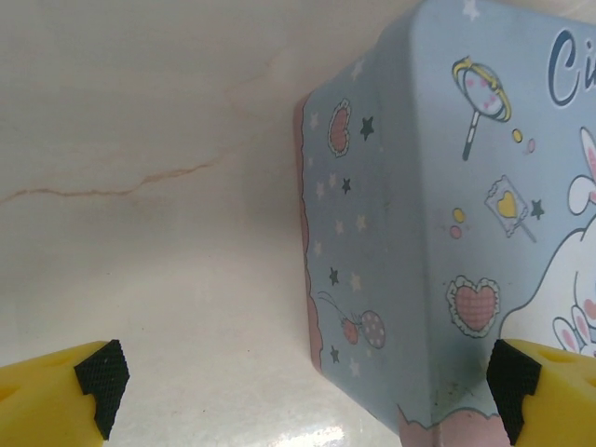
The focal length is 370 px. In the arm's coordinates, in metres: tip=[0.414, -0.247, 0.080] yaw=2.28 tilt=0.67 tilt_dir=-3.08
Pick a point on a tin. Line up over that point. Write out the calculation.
Tin: pixel (399, 233)
Spot straight below the gripper: (245, 316)
Offset right in the image ≈ 0.020 m
Offset up in the image ≈ 0.031 m
Image right, in the arm's axes = (cos(yaw), sin(yaw)) = (cos(2.28), sin(2.28)) = (-0.651, 0.759)
Image up, in the arm's axes = (-sin(yaw), cos(yaw)) = (-0.759, -0.651)
Move = offset right × image right + offset up × image up = 0.020 × (-0.651, 0.759) + 0.031 × (-0.759, -0.651) = (-0.037, -0.005) m
Goal = tip + move = (0.414, -0.247) + (-0.037, -0.005) = (0.377, -0.252) m
Distance to move = √((-0.037)² + (-0.005)²) = 0.037 m
Lined up before the move (within 0.02 m)? 0.037 ≥ 0.02, so no
